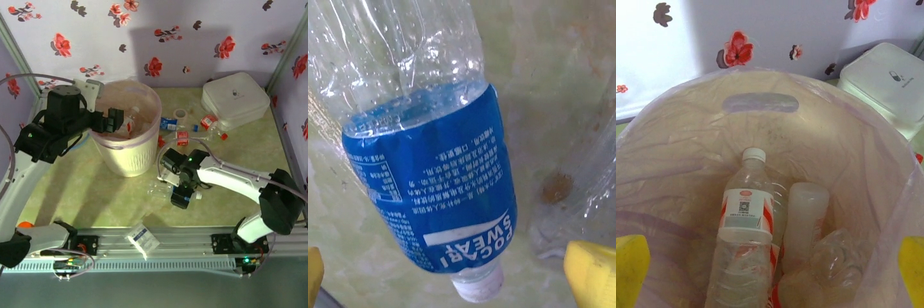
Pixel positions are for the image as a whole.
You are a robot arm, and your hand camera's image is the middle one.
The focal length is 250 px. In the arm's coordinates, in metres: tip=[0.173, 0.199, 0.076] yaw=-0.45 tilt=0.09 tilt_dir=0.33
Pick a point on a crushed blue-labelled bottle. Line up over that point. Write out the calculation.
Crushed blue-labelled bottle: at (436, 189)
Where the gripper would land: (441, 244)
Error right in the picture ≈ -0.001 m
Error up in the picture ≈ 0.025 m
Picture right, in the arm's axes = (cos(yaw), sin(yaw)) = (cos(-0.45), sin(-0.45)) = (0.900, -0.435)
Picture up, in the arm's axes = (-sin(yaw), cos(yaw)) = (0.435, 0.900)
Move = error right × picture right + error up × picture up = -0.001 × (0.900, -0.435) + 0.025 × (0.435, 0.900) = (0.010, 0.023) m
New position = tip + move = (0.173, 0.199) + (0.010, 0.023) = (0.183, 0.222) m
Distance to move = √(0.010² + 0.023²) = 0.025 m
Lined up before the move (within 0.02 m)? 0.025 ≥ 0.02, so no
